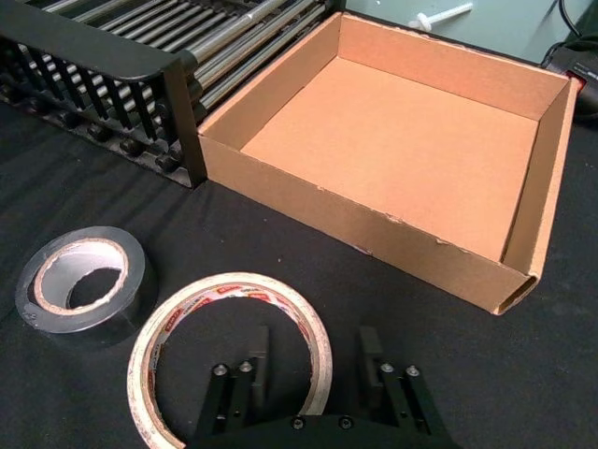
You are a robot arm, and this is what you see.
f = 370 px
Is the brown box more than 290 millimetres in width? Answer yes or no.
no
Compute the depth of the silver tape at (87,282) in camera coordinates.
roughly 203 millimetres
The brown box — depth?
roughly 206 millimetres
